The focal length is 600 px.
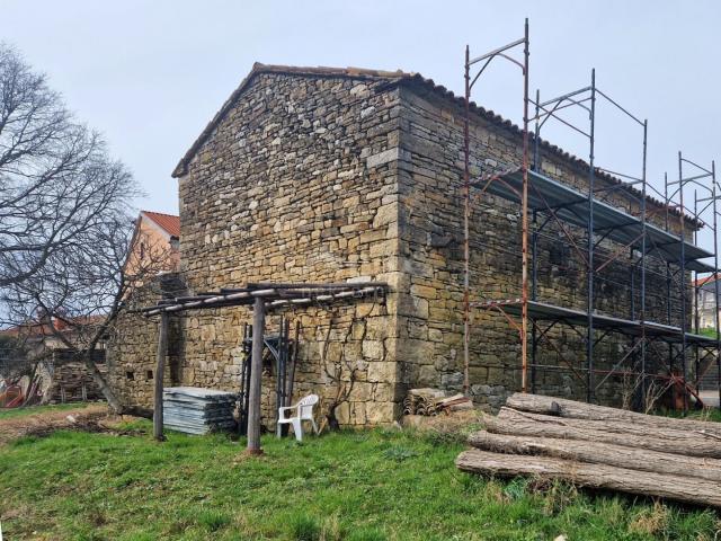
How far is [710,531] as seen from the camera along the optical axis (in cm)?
442

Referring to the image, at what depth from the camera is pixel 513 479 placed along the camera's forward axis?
544cm

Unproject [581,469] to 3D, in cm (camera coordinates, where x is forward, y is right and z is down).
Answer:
(509, 188, 169)

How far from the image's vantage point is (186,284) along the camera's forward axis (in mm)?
12812

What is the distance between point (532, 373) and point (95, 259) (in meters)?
9.58

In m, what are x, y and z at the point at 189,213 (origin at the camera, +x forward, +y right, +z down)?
(13.07, -3.73, -1.24)

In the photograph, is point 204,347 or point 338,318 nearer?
point 338,318

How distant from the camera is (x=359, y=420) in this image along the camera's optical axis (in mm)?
8562

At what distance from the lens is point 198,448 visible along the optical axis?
8.43 metres

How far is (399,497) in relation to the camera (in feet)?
18.0

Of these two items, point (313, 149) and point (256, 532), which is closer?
point (256, 532)

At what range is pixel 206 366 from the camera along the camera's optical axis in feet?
38.7

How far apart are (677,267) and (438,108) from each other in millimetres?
9532

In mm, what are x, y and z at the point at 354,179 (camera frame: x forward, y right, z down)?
(9367, -97, -1419)

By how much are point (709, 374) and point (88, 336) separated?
21.0 metres

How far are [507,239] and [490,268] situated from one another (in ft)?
2.44

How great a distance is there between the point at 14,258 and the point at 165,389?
16.2ft

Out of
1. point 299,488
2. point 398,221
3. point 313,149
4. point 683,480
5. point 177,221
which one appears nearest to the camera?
point 683,480

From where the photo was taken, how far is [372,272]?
28.8ft

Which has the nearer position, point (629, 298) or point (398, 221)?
point (398, 221)

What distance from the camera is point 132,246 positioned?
50.2 ft

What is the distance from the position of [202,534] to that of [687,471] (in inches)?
159

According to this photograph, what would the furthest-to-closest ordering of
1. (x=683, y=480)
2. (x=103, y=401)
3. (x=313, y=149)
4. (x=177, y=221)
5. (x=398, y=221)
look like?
(x=177, y=221) > (x=103, y=401) > (x=313, y=149) > (x=398, y=221) > (x=683, y=480)
